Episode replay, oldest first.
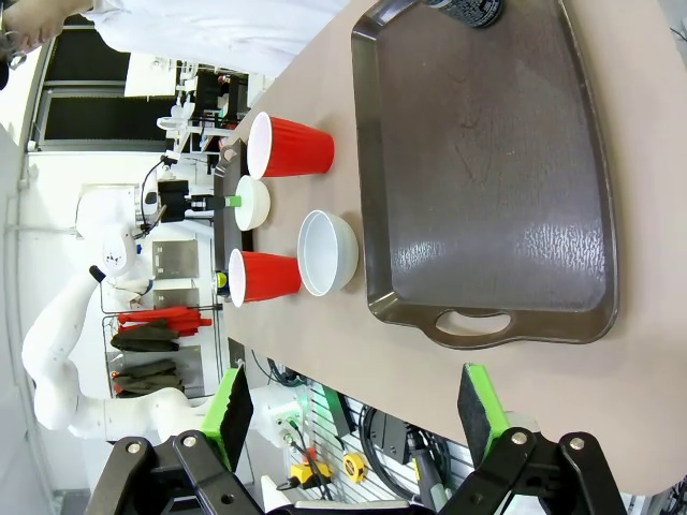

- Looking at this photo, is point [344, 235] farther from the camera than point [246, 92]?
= No.
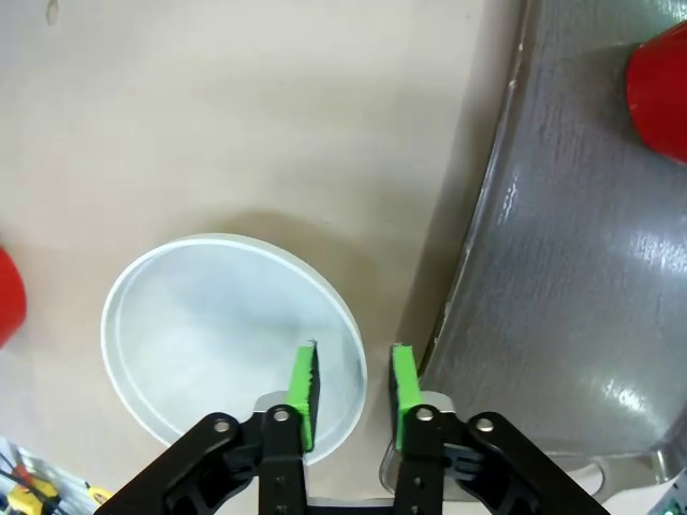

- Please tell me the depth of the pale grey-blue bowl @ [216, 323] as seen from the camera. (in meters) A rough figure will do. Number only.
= 0.18
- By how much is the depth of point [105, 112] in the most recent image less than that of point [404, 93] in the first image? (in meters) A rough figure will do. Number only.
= 0.26
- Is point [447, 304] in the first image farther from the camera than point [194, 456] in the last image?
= Yes.
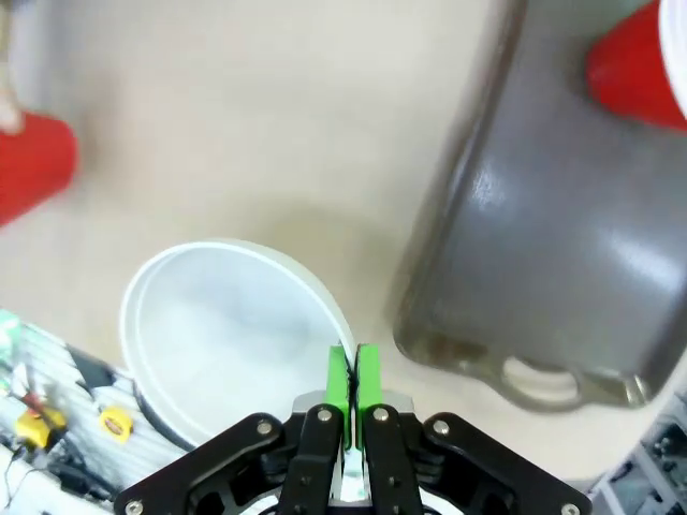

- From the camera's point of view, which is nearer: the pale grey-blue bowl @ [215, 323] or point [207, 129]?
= pale grey-blue bowl @ [215, 323]
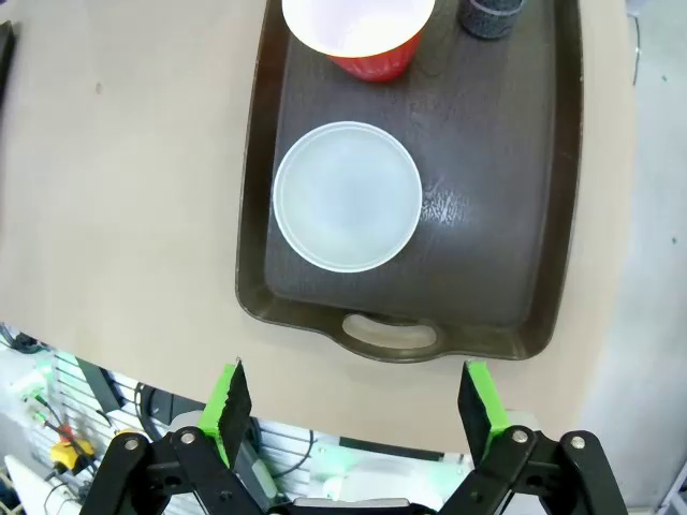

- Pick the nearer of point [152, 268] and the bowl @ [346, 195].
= bowl @ [346, 195]
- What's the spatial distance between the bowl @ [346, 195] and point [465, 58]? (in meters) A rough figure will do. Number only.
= 0.16
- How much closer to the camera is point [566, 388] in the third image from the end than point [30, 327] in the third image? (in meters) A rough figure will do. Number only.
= 0.30
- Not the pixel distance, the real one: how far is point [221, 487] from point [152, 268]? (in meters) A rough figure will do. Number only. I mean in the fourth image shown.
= 0.36
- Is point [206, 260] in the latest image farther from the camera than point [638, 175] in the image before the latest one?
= Yes.
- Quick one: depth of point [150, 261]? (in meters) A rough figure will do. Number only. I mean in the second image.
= 0.15
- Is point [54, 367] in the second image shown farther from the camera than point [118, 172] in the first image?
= No.
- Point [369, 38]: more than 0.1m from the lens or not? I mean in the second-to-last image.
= Yes.
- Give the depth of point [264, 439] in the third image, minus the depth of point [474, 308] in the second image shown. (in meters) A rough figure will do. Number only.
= -0.08
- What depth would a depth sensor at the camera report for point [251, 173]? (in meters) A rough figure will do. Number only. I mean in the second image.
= 0.16
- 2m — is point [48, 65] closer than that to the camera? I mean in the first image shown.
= No.
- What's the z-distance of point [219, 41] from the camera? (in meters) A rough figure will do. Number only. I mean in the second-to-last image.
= 0.23
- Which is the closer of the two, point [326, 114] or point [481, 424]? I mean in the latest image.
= point [481, 424]
